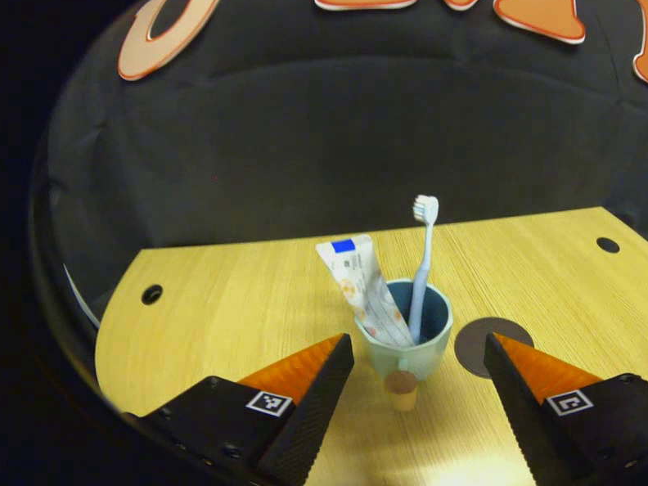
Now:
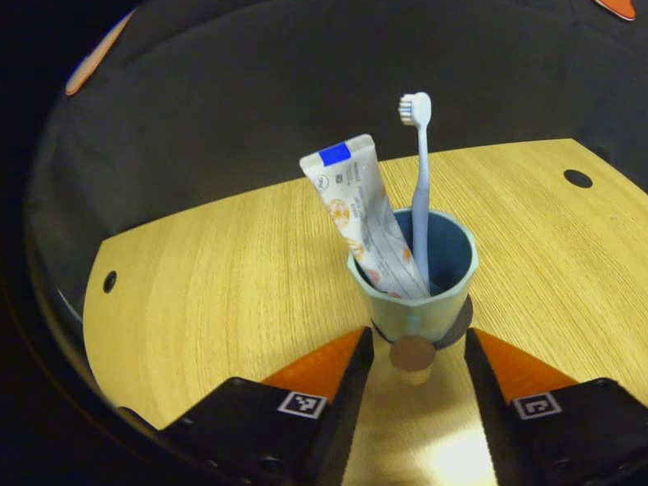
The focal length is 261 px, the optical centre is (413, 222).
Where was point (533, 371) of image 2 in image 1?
on the gripper
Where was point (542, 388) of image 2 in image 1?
on the gripper
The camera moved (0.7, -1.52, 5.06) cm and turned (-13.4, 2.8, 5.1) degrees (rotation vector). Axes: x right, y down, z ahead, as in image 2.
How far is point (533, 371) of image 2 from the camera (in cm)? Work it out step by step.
In image 1: it moves with the camera, so can't triangulate
Depth by eye: about 8.8 cm
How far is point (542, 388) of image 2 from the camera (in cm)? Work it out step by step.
In image 1: it moves with the camera, so can't triangulate
Depth by eye: about 7.3 cm
